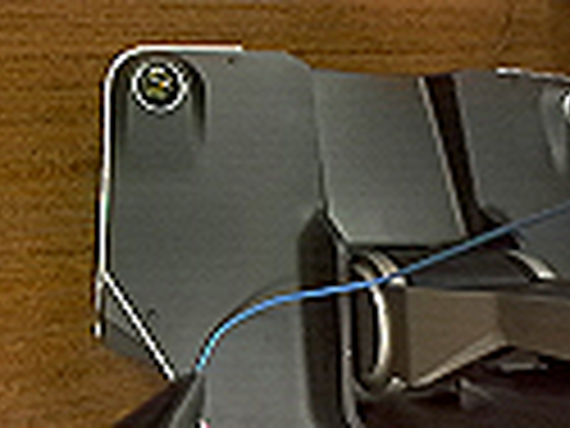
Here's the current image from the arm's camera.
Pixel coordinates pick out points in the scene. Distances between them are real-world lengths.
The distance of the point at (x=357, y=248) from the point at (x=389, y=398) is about 166 mm.
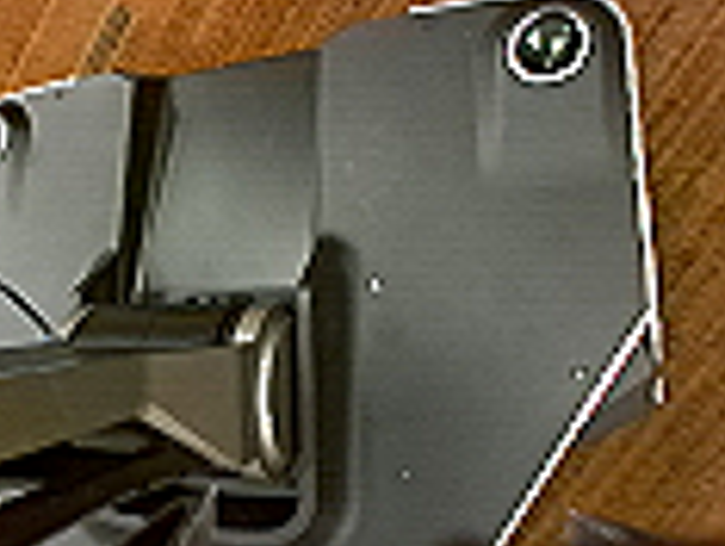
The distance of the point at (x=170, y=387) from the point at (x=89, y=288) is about 259 mm.
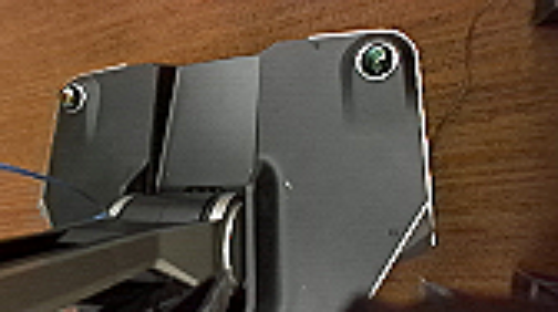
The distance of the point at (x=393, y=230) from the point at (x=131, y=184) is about 413 mm.
